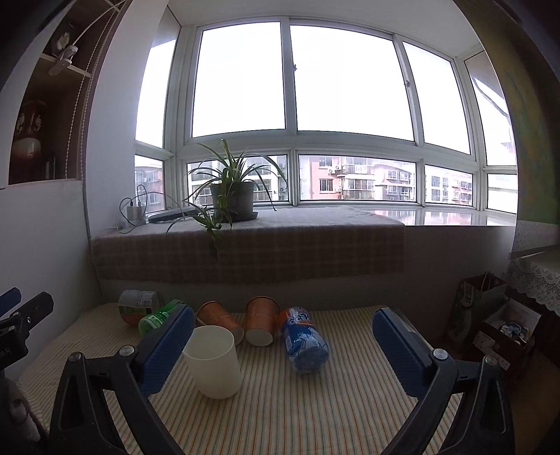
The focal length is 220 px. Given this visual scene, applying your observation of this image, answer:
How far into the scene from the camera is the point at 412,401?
0.675 ft

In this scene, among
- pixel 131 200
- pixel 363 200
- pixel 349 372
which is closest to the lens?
pixel 349 372

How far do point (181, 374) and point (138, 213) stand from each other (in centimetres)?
64.5

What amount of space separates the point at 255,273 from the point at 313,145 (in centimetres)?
100.9

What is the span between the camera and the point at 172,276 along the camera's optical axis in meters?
0.52

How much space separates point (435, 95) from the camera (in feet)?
3.91

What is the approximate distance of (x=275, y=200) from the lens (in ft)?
4.35

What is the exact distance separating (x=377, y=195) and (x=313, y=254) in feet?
3.52

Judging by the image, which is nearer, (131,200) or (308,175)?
(131,200)

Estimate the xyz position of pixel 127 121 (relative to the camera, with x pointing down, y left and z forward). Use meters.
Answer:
(-0.526, 0.675, 0.654)

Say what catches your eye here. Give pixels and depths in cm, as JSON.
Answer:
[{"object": "striped table", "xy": [315, 403], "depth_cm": 24.5}]

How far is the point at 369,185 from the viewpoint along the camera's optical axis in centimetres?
133.9

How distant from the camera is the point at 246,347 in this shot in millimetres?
382

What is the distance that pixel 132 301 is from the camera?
0.39 m

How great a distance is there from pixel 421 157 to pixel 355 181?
23.22 inches

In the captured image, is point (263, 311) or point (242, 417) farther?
point (263, 311)

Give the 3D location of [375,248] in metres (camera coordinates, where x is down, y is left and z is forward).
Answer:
(0.017, -0.243, 0.523)

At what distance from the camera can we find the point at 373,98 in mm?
1235
